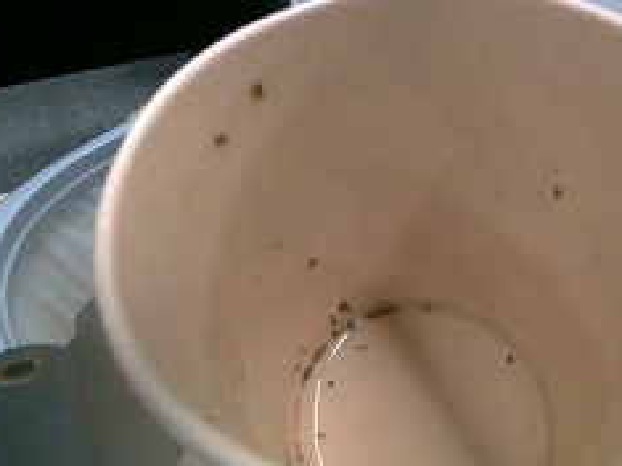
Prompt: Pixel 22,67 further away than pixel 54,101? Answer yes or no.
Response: no

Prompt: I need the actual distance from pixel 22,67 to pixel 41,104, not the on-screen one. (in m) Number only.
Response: 0.22

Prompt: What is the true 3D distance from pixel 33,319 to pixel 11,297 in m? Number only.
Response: 0.03

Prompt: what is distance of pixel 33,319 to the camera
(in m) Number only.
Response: 0.19

